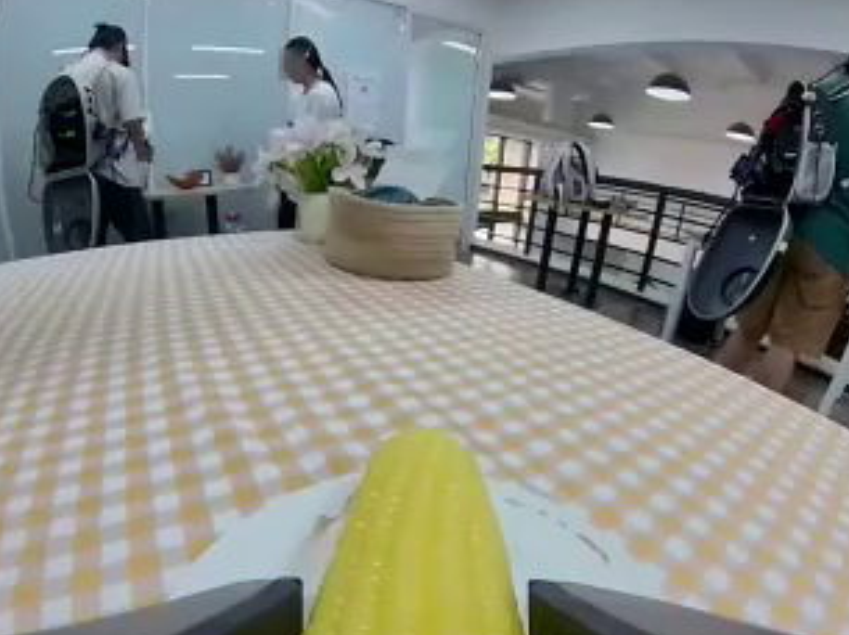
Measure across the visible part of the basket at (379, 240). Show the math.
Actual span ≈ 14.8 cm
Edges: (331, 230), (458, 246)
Apparent span = sqrt((458 - 331)^2 + (246 - 230)^2) = 128 px
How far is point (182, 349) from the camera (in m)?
0.269
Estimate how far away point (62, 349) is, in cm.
25.4
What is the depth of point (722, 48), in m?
2.226
